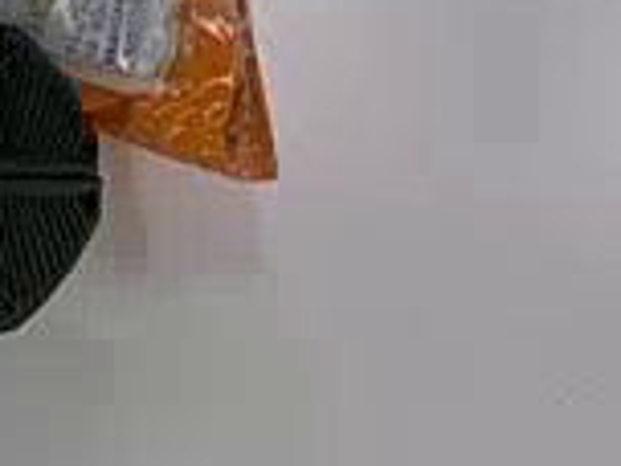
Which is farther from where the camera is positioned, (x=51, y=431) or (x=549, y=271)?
(x=549, y=271)

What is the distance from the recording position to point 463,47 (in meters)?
0.37

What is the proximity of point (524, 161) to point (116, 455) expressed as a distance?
21.8 cm

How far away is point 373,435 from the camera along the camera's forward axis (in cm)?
28.1

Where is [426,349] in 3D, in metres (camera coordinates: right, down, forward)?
(0.040, 0.040, 0.306)

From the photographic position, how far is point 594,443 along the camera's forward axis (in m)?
0.35

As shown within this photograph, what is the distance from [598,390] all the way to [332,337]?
5.42 inches

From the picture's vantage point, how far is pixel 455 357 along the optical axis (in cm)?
31.3

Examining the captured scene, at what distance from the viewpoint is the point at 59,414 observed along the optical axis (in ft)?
0.73

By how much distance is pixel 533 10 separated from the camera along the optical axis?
16.22 inches

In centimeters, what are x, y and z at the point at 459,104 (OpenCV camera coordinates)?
(6.1, -5.3, 35.8)

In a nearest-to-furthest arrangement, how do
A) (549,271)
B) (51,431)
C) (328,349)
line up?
(51,431)
(328,349)
(549,271)

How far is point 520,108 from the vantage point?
0.38m

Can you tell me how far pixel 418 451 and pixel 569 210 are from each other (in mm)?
146

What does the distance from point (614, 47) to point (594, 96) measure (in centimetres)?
4.5

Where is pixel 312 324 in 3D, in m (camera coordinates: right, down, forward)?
(0.001, 0.028, 0.279)

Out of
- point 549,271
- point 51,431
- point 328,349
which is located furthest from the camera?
point 549,271

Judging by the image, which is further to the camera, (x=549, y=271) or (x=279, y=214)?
(x=549, y=271)

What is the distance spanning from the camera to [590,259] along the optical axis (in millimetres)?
382

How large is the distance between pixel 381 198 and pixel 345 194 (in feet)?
0.05

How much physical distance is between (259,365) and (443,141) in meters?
0.13

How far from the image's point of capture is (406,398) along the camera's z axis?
29.4 cm
